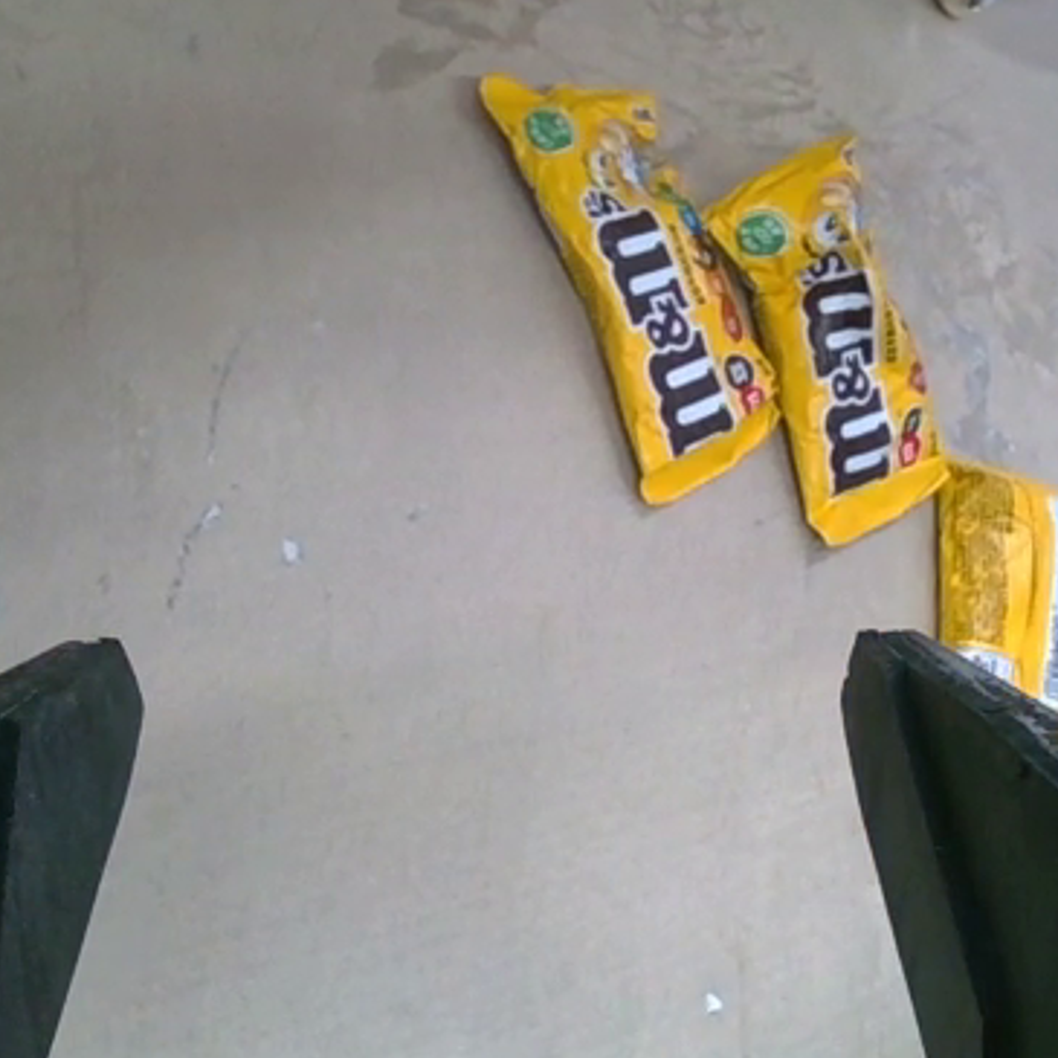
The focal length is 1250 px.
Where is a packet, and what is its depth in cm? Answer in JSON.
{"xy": [688, 369], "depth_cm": 36.4}
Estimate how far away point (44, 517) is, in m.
0.274
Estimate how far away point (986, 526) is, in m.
0.420
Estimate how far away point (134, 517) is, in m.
0.284
